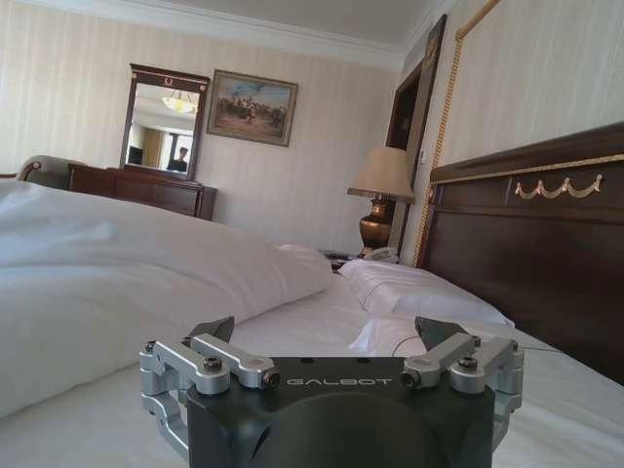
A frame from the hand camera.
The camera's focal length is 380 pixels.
camera proximity pixel x=63, y=395 vs pixel x=237, y=76:
Pixel x=63, y=395
depth reading for pixel x=378, y=105:
3.65 m
lens-to-pixel x=544, y=407 distance:
0.51 m
camera range to pixel x=52, y=82:
3.57 m
pixel x=389, y=49 depth (from camera):
3.59 m
depth of pixel x=86, y=110:
3.60 m
distance pixel x=86, y=110 to pixel x=52, y=82:
0.40 m
distance pixel x=63, y=395 to pixel x=389, y=49:
3.82 m
